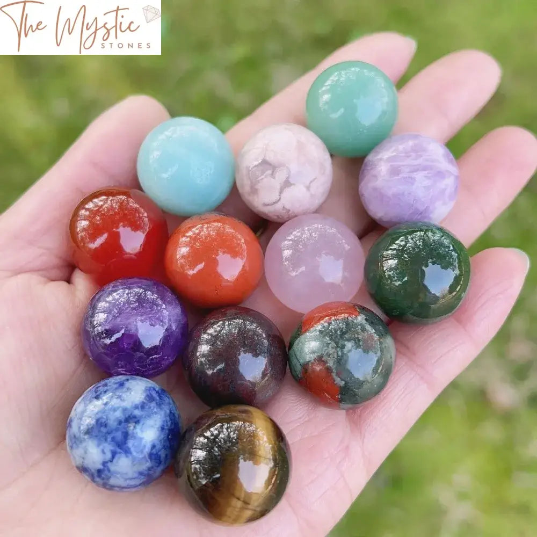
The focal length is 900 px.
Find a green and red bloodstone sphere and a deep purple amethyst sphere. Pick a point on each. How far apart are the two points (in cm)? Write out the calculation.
Green and red bloodstone sphere: pixel (341, 353), depth ≈ 16.4 cm
Deep purple amethyst sphere: pixel (135, 328), depth ≈ 16.6 cm
Offset in the image plane ≈ 3.8 cm
Depth offset = 16.6 - 16.4 = 0.2 cm
Straight-line distance = sqrt(offset in the image plane^2 + depth offset^2) = sqrt(3.8^2 + 0.2^2) = 3.8 cm
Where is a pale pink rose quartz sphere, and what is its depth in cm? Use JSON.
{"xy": [313, 262], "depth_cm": 17.8}
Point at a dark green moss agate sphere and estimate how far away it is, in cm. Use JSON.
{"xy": [418, 272], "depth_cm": 16.9}
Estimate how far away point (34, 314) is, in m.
0.17
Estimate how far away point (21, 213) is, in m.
0.18
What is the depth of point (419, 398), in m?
0.18
